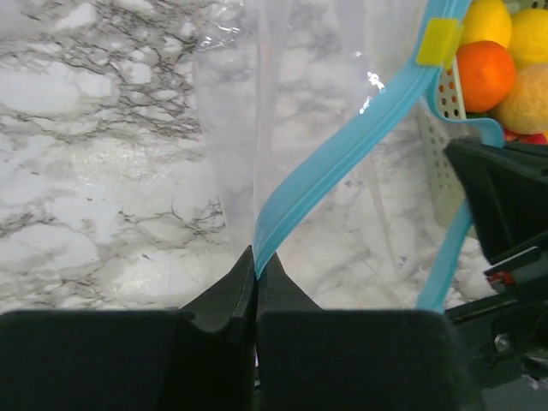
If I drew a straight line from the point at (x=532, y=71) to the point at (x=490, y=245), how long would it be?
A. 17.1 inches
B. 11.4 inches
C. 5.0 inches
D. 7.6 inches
B
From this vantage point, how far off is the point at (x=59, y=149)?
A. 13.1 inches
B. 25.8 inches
A
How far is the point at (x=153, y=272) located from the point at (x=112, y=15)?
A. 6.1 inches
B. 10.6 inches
B
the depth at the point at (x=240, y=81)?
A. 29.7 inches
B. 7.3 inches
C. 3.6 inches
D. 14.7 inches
D
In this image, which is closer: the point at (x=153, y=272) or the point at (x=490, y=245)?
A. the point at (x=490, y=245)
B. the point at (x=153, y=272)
A
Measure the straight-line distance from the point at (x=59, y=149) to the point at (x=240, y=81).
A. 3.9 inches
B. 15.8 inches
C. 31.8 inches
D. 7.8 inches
D
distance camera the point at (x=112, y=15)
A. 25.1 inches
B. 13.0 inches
B
